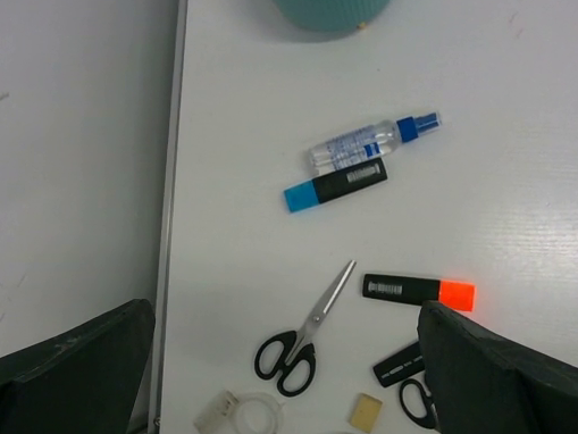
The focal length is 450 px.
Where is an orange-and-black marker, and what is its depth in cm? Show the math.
Pixel: (404, 290)
Opposite edges: (362, 285), (474, 297)
Span in pixels = sqrt((474 - 362)^2 + (297 - 285)^2) = 113 px
Actual span: about 10.4 cm
Depth = focal length * actual span / span in pixels = 450 * 10.4 / 113 = 41.4 cm
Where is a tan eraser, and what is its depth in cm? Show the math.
Pixel: (367, 409)
Opposite edges: (359, 428), (371, 397)
Span in pixels = sqrt((371 - 359)^2 + (428 - 397)^2) = 33 px
Actual span: about 3.4 cm
Depth = focal length * actual span / span in pixels = 450 * 3.4 / 33 = 46.4 cm
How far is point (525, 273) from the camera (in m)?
0.41
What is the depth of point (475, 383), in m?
0.10
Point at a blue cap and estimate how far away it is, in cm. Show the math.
Pixel: (301, 197)
Opposite edges: (286, 201), (315, 192)
Span in pixels = sqrt((315 - 286)^2 + (201 - 192)^2) = 30 px
Actual span: about 3.2 cm
Depth = focal length * actual span / span in pixels = 450 * 3.2 / 30 = 48.0 cm
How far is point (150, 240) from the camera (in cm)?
59.2
